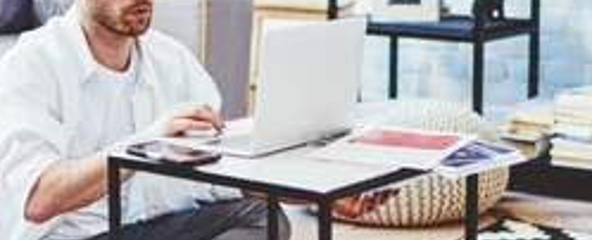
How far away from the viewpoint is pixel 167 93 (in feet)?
8.78

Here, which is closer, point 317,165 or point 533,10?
point 317,165

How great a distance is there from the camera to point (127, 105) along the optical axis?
8.63 feet

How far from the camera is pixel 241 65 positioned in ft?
12.3

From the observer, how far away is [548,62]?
4546 millimetres

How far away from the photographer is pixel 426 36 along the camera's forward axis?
4.17m

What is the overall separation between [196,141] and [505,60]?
8.02 ft

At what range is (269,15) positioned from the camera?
461 centimetres

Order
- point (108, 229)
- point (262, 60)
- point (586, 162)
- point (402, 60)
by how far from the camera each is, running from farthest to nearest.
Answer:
point (402, 60) → point (586, 162) → point (108, 229) → point (262, 60)

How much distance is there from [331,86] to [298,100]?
0.10 meters

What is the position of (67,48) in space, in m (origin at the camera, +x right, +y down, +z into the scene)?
(-0.39, -0.12, 2.55)

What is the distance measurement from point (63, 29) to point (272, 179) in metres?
0.63

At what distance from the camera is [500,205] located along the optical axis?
4007mm

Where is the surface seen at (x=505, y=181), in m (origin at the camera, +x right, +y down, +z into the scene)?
(0.53, 0.16, 3.88)

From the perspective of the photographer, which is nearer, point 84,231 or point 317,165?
point 317,165

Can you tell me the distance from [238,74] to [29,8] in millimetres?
618

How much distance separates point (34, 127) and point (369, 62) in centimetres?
260

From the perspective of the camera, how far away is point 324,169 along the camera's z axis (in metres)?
2.17

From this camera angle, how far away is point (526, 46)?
459cm

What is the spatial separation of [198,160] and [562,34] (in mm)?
2502

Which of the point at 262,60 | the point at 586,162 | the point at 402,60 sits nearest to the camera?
the point at 262,60

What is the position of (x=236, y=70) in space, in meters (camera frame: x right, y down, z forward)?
(-0.15, -0.12, 3.74)

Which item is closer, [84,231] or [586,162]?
[84,231]
